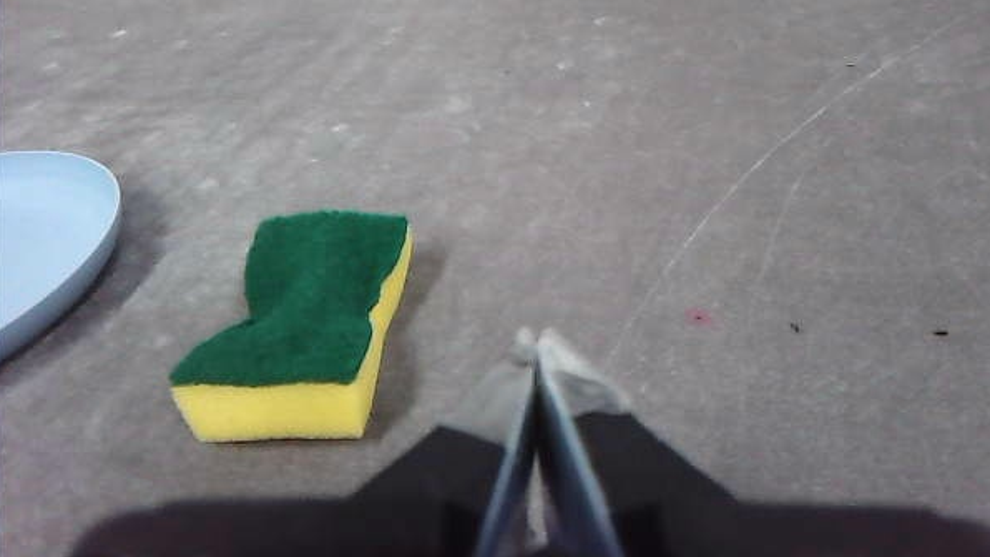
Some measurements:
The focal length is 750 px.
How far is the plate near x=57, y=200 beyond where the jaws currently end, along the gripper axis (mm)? 267 millimetres
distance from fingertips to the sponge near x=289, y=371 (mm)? 146 millimetres
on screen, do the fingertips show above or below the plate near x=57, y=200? below
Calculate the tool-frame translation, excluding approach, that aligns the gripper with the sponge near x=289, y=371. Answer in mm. left 83 millimetres, down 68 millimetres
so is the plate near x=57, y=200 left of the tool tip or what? yes
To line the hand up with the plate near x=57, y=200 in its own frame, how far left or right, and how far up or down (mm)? left 260 millimetres, down 70 millimetres
